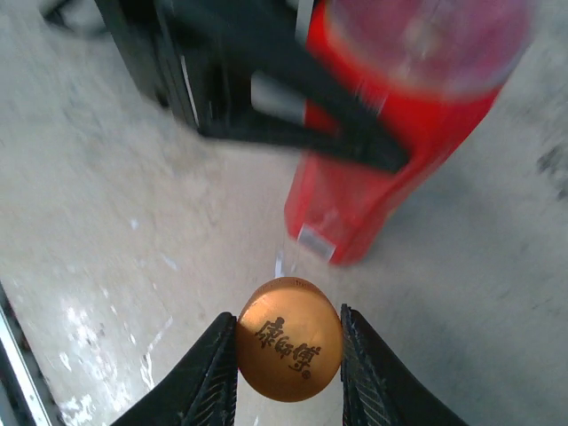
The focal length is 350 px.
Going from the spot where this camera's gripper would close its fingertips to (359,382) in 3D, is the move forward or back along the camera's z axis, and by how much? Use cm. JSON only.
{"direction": "back", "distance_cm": 2.4}

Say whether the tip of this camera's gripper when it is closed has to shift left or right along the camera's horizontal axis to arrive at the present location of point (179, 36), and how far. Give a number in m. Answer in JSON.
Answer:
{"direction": "left", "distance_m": 0.029}

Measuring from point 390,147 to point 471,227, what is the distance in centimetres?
19.1

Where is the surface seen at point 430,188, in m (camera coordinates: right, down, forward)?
(0.114, -0.017, 0.269)

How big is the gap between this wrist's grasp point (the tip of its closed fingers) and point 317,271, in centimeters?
14.8

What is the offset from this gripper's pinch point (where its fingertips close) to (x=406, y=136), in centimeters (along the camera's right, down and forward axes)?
(3.3, -5.4, 0.3)

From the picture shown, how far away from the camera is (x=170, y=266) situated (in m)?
0.24

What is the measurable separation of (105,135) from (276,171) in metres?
0.14

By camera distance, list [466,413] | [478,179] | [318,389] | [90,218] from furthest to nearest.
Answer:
[478,179] > [90,218] > [466,413] > [318,389]

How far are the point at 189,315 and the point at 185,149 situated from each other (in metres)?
0.13

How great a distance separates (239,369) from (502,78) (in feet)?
0.33

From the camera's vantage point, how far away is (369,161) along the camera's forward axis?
11.4 cm

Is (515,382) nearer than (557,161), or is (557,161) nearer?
(515,382)

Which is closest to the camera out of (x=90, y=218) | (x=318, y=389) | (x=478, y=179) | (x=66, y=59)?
(x=318, y=389)

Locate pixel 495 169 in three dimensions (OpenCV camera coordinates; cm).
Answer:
(17.1, -3.3, 27.8)

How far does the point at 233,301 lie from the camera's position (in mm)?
231

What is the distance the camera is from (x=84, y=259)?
0.780 feet

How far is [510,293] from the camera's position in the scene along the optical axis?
0.790 feet

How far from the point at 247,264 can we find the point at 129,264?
0.266 feet

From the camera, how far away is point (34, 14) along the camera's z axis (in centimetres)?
32.1

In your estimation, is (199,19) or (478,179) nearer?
(199,19)

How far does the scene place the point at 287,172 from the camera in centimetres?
26.9

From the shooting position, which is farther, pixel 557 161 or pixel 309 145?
pixel 557 161

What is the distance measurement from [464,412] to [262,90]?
27.5cm

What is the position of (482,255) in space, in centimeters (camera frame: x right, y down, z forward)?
(14.4, 3.2, 25.1)

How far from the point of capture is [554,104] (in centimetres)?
30.6

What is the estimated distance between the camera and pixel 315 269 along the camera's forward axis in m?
0.24
